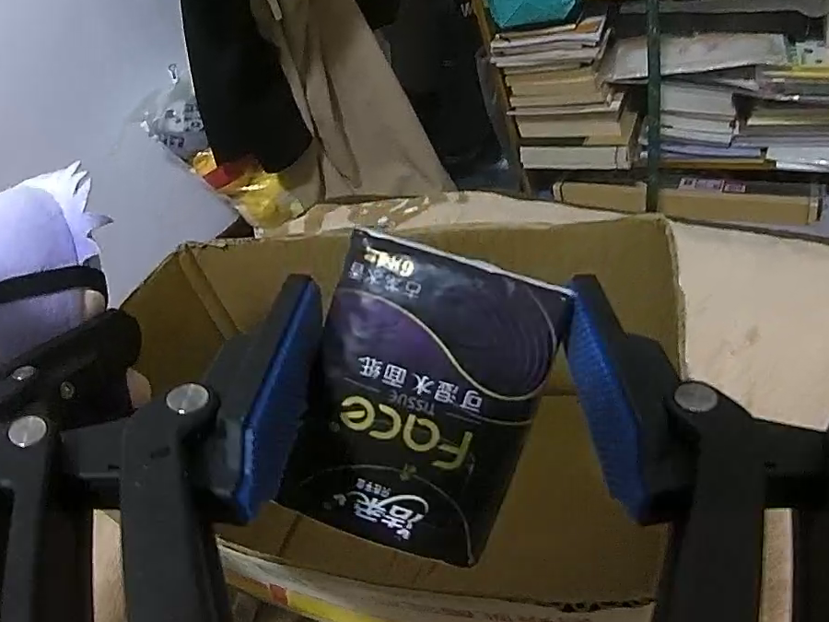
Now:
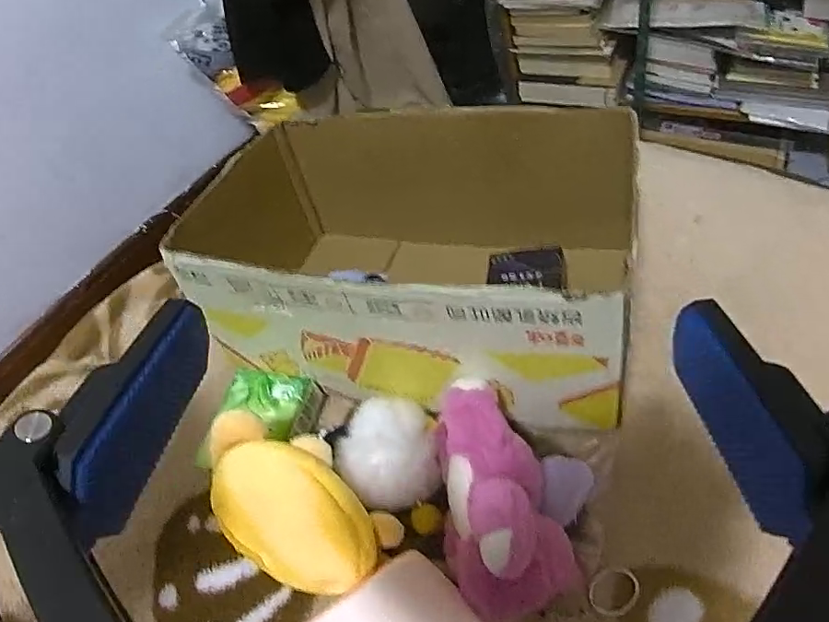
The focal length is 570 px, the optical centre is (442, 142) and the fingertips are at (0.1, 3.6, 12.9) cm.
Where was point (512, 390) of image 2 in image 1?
out of view
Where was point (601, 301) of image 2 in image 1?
[621, 611]
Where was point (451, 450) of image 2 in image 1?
out of view
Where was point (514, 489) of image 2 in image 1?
out of view
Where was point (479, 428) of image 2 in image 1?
out of view
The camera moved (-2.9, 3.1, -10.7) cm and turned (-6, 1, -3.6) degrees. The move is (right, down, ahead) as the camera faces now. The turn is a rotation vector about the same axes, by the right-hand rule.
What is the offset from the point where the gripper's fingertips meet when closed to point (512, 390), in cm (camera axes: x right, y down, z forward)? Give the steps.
Same point in image 1: out of view, so can't triangulate
Estimated depth: about 25.5 cm
Right of the camera: about 3.4 cm
Down from the camera: about 12.0 cm
From the fingertips = (right, down, depth) - fingertips = (3.4, 12.0, 25.5) - (0.1, 3.6, 12.9) = (3.3, 8.4, 12.6) cm
Between the fingers? no
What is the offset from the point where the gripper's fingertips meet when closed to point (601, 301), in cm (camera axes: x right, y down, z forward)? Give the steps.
Same point in image 1: (621, 611)
Lens distortion: too large to triangulate
Estimated depth: about 20.5 cm
Right of the camera: about 6.1 cm
Down from the camera: about 6.1 cm
From the fingertips = (right, down, depth) - fingertips = (6.1, 6.1, 20.5) - (0.1, 3.6, 12.9) = (6.0, 2.5, 7.6) cm
Between the fingers? no
